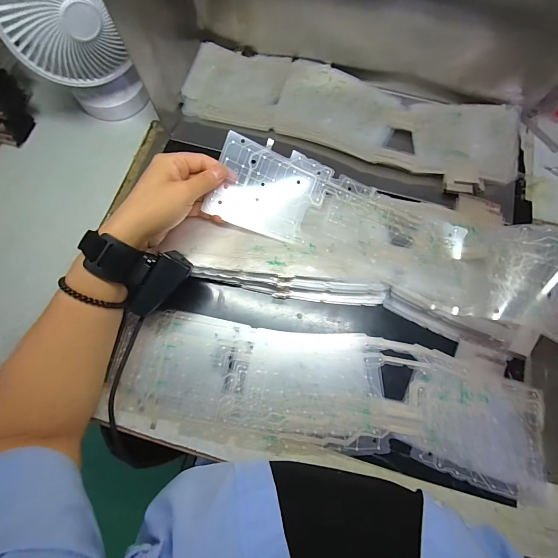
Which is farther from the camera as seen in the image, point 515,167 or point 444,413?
point 515,167

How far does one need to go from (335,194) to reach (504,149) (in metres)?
0.253

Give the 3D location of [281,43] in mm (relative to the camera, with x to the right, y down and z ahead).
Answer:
(4, -333, 431)

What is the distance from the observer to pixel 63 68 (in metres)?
0.343

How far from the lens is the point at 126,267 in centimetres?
28.2

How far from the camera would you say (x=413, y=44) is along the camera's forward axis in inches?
15.68

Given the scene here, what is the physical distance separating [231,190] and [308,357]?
204 mm

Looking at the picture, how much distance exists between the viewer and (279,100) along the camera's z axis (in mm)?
426

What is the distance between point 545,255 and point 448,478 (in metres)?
0.238

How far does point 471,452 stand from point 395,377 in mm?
102

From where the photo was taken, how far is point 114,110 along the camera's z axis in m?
0.416

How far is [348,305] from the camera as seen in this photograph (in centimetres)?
36.0

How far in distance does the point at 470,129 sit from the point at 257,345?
1.329 ft

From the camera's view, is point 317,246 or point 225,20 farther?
point 225,20

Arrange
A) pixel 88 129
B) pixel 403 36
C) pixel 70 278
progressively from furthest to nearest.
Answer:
pixel 88 129
pixel 403 36
pixel 70 278

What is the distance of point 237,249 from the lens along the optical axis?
341 millimetres

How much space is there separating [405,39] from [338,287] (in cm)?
34.0

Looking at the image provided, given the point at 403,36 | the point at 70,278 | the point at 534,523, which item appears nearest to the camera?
the point at 70,278

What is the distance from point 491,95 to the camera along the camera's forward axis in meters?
0.414

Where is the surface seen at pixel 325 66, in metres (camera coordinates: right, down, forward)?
(0.067, -0.305, 0.438)

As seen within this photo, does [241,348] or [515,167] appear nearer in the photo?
[241,348]

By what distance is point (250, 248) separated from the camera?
34.0 centimetres

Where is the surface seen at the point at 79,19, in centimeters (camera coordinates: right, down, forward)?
(-20.3, -26.4, 31.1)
